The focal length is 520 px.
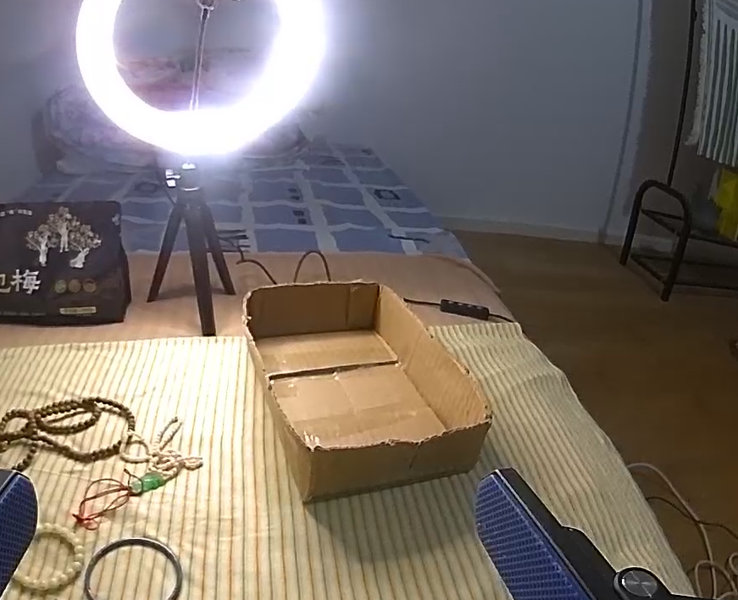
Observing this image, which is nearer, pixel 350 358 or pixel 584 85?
pixel 350 358

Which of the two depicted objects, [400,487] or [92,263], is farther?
[92,263]

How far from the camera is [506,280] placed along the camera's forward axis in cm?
167.8

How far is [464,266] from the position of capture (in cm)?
87.2

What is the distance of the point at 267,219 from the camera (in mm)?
1003

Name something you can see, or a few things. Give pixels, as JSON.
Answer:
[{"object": "bangle", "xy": [130, 579]}]

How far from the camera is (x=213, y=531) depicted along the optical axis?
345mm

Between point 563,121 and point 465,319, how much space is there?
159.1 centimetres

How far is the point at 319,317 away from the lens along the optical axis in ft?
1.97

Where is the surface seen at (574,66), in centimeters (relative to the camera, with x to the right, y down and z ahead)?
(86.1, -91.2, 182.5)

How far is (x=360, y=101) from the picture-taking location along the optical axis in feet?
5.78

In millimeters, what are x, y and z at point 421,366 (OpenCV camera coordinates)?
(55, 67, 532)

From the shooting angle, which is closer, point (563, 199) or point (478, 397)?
point (478, 397)

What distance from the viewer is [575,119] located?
192.9 cm

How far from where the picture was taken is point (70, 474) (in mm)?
360

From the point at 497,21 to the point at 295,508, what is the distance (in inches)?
73.20

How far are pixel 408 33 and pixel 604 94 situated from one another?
0.87 m

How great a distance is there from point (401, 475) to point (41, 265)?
0.48m
